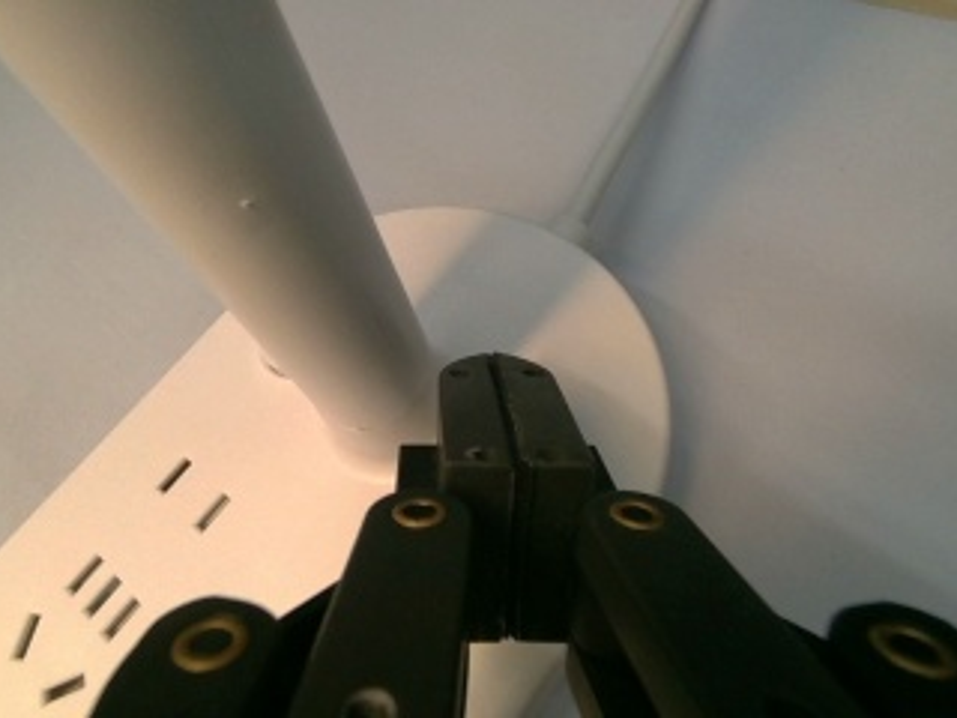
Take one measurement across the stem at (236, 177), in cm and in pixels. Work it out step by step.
Actual size ~ 2.0 cm
Opposite edges: (172, 235), (319, 104)
Apparent size = sqrt((319 - 172)**2 + (235 - 104)**2) = 197 px
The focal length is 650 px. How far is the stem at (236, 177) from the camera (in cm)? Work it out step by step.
Distance from the camera = focal length * actual size / apparent size = 650 * 2.0 / 197 = 6.6 cm
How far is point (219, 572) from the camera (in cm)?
11.6
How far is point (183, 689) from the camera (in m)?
0.05
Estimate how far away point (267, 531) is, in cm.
11.8
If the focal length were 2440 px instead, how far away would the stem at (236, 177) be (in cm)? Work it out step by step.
Distance from the camera = focal length * actual size / apparent size = 2440 * 2.0 / 197 = 24.8 cm
